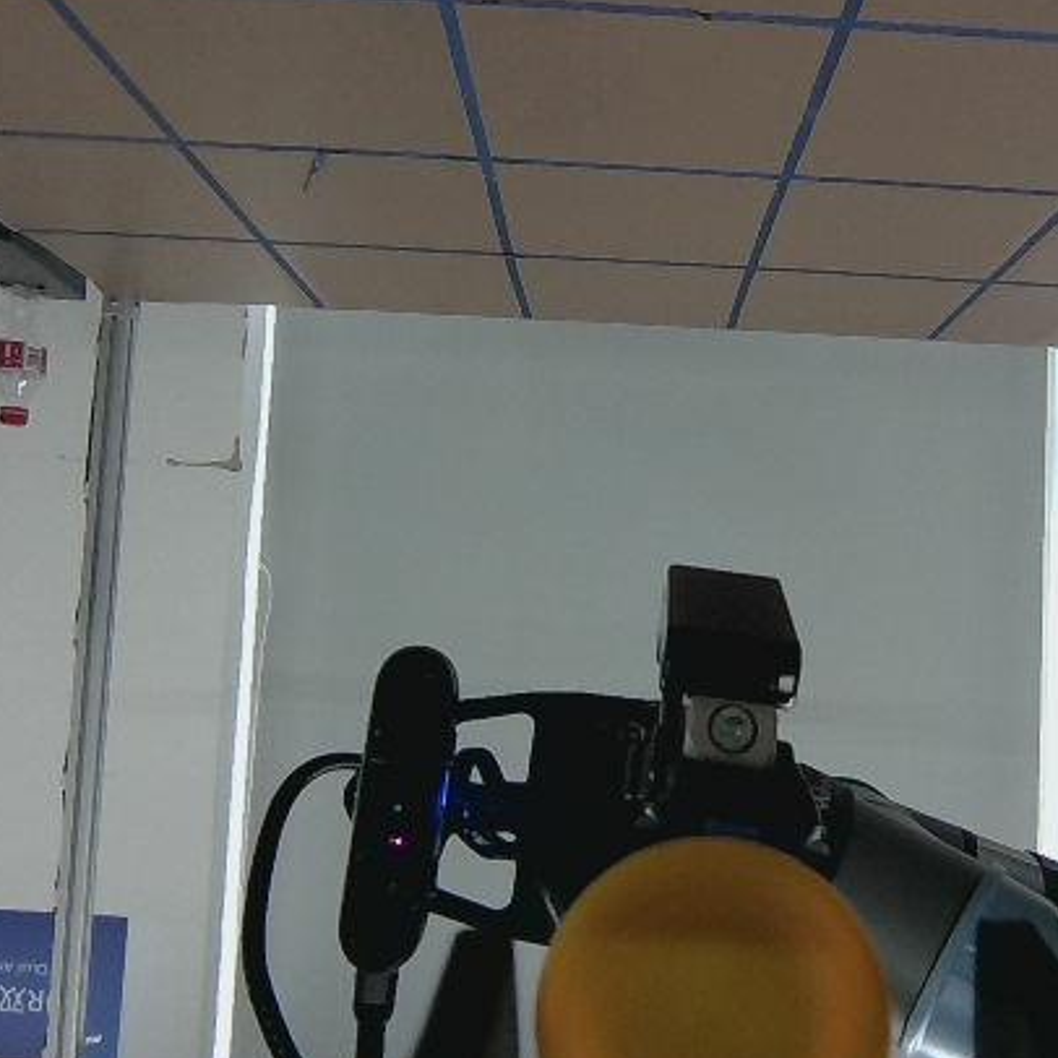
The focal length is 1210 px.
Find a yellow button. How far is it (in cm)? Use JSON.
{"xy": [715, 1015], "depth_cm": 18.0}
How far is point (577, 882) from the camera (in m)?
0.311
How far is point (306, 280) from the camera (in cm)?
130.5
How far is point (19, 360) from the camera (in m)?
1.382
